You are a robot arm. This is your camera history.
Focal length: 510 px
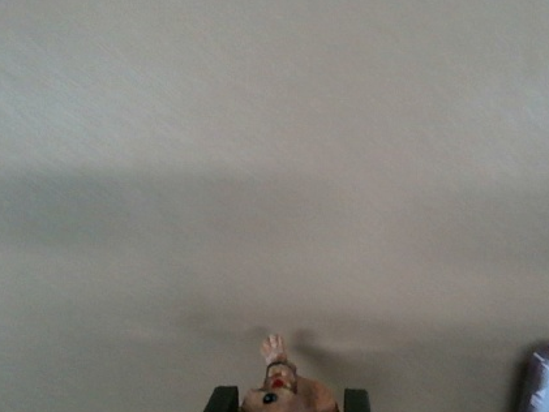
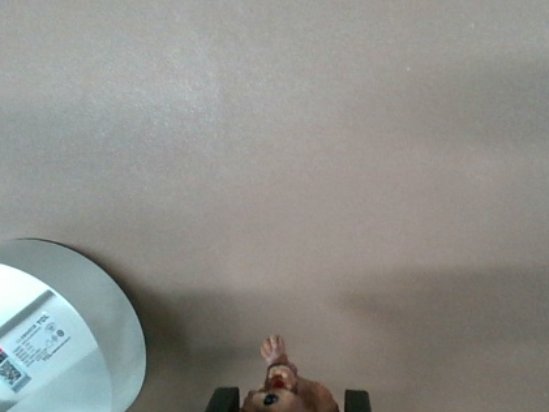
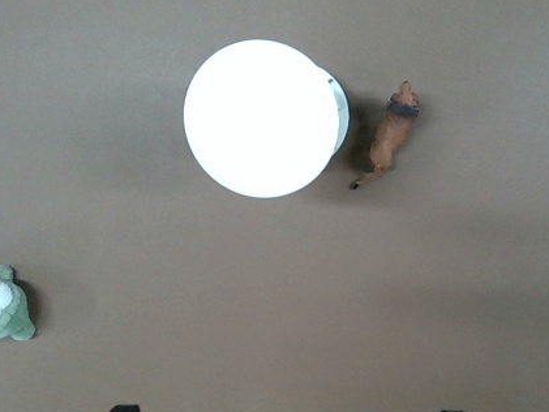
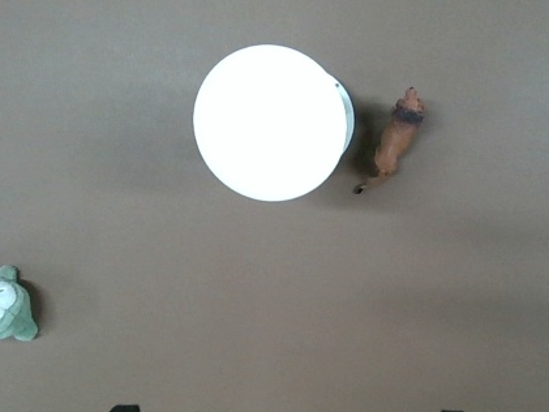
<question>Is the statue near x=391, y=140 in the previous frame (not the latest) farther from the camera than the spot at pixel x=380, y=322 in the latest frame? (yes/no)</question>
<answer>no</answer>
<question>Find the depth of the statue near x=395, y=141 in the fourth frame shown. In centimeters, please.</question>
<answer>54.5</answer>
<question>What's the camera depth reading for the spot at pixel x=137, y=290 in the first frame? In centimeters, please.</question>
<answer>21.4</answer>
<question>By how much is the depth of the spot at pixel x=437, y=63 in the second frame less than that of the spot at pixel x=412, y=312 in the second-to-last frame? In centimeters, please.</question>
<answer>40.4</answer>
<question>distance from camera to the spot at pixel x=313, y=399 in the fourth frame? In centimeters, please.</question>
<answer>65.4</answer>
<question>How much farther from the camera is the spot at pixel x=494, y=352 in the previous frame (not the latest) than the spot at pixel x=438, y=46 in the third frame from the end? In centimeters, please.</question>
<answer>39.8</answer>
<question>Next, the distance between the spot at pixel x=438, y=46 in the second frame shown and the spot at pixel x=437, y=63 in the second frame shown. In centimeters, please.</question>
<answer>0.7</answer>
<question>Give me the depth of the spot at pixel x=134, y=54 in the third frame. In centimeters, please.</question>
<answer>62.3</answer>
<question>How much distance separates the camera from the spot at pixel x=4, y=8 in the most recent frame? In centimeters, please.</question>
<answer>63.9</answer>
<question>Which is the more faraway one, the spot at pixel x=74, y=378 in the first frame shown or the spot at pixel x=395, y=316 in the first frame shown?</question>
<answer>spot at pixel x=74, y=378 in the first frame shown</answer>
